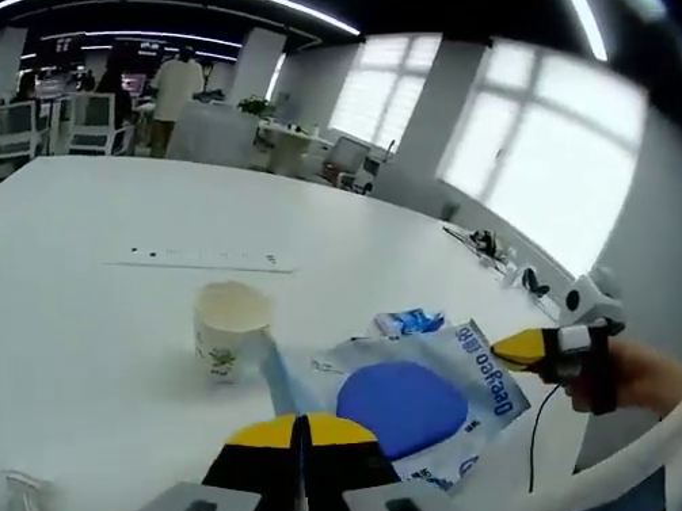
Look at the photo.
Which one is closer to the lens, the paper cup seen at (231, 312) or the power strip seen at (137, 256), in this image?
A: the paper cup
B: the power strip
A
Does the paper cup seen at (231, 312) surpass 30 mm in width?
A: Yes
B: No
A
